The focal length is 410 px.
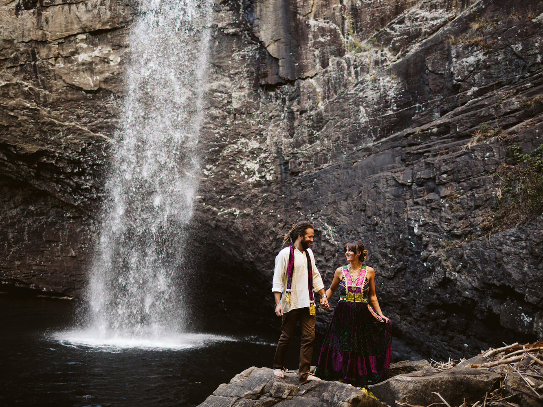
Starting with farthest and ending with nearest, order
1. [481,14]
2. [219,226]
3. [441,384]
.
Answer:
[219,226] > [481,14] > [441,384]

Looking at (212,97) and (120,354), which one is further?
(212,97)

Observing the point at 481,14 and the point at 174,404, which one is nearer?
the point at 174,404

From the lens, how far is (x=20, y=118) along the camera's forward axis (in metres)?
11.4

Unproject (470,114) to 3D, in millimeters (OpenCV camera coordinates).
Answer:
(3523, -1572, 7382)

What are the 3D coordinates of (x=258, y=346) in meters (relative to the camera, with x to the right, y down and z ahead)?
(-0.31, 3.42, 9.74)

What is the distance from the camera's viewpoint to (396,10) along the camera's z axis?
9574 millimetres

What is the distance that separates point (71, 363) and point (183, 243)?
4.75 m

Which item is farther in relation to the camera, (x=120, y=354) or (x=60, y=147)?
(x=60, y=147)

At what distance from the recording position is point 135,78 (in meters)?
11.6

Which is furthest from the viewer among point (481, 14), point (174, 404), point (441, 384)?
point (481, 14)

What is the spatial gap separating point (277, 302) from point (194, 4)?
34.2 feet

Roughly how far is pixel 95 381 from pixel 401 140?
22.9ft

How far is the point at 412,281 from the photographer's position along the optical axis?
7.47m

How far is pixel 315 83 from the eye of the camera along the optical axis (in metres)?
10.3

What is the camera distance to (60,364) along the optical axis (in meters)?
6.98

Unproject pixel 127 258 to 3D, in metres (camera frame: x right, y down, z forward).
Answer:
(-4.23, 1.62, 11.90)

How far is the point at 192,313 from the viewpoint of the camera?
473 inches

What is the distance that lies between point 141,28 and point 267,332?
30.7ft

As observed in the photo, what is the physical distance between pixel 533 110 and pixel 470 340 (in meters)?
3.78

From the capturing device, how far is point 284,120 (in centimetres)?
1070

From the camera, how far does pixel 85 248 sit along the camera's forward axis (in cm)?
1311

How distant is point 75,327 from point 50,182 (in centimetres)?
455
